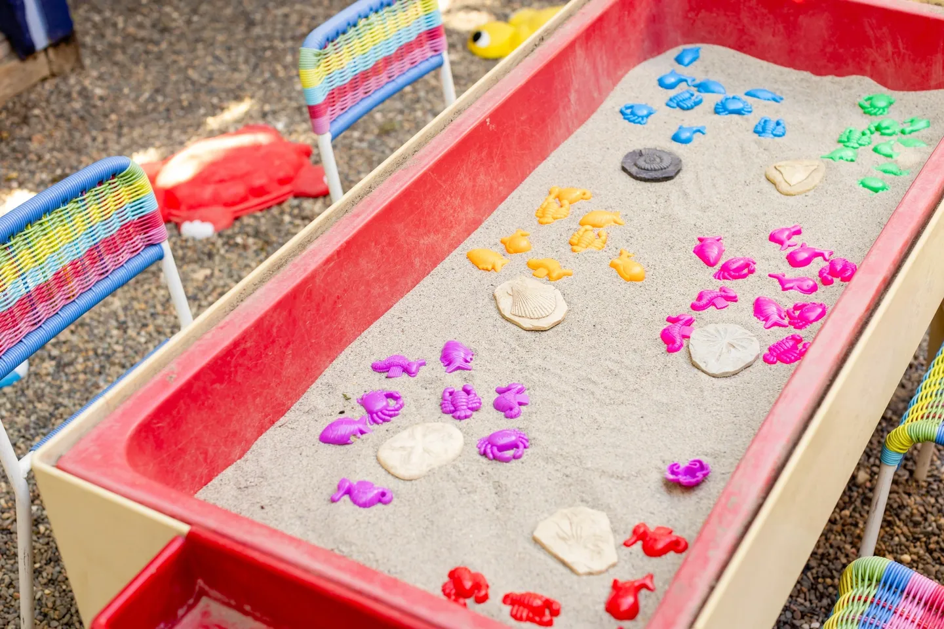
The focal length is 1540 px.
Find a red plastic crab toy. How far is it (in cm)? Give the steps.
Location: (232, 179)
Edge pixels: (155, 194), (319, 166)
Size in pixels = sqrt((319 - 155)^2 + (194 - 166)^2) = 166 px
Physical size: about 42.2 cm
Distance = focal length * physical size / size in pixels = 1540 * 42.2 / 166 = 391.5 cm
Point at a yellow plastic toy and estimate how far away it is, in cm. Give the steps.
Location: (508, 32)
Edge pixels: (471, 50), (562, 6)
Size in pixels = sqrt((562 - 471)^2 + (50 - 6)^2) = 101 px
Physical size: about 29.6 cm
Distance = focal length * physical size / size in pixels = 1540 * 29.6 / 101 = 451.3 cm
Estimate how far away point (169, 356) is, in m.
2.367
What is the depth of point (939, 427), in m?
2.514
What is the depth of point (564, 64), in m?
3.154
